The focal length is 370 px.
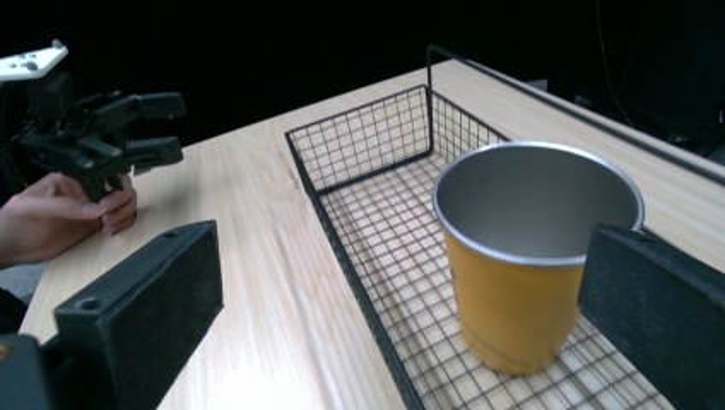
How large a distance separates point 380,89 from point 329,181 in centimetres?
23.3

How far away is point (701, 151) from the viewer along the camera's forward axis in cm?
131.3

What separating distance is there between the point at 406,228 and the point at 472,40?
4.153ft

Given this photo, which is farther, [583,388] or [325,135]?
[325,135]

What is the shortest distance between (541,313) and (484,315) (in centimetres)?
2.7

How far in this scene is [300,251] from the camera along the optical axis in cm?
32.7

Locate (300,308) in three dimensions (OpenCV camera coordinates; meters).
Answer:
(-0.047, 0.079, 0.281)

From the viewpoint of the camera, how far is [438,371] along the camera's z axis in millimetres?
226

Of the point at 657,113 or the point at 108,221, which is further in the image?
the point at 657,113

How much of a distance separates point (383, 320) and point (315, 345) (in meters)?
0.050

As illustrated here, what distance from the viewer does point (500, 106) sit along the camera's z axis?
46.5 cm

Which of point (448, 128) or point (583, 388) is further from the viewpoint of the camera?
point (448, 128)

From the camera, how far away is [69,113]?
0.326m

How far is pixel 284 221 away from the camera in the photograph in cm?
36.3

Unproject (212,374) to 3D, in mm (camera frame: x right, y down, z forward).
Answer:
(-101, 116, 251)

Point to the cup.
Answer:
(529, 257)

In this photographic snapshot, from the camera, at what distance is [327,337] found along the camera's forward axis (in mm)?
258

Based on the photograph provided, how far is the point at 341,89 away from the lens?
118.2cm
